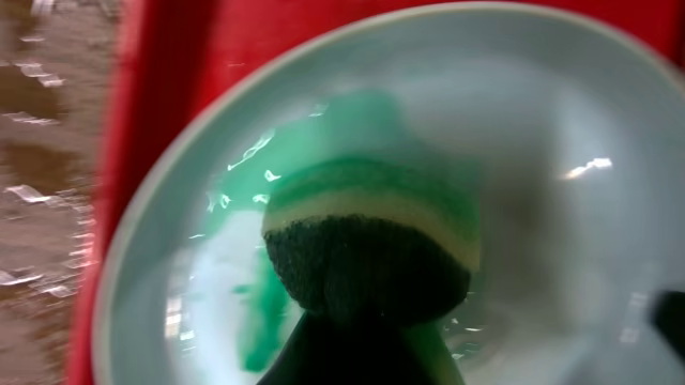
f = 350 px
Q: For this image, determine the depth of the spot at 225,101. Report lengths in cm.
A: 8.5
Q: the spot at 650,341 or the spot at 208,190 nearer to camera
A: spot at 208,190
Q: Estimate the true distance between the spot at 137,95 and the spot at 225,101. Report lengths in cm.
A: 1.9
Q: Give me the depth of the spot at 460,151. Report lengths in cm.
A: 9.8
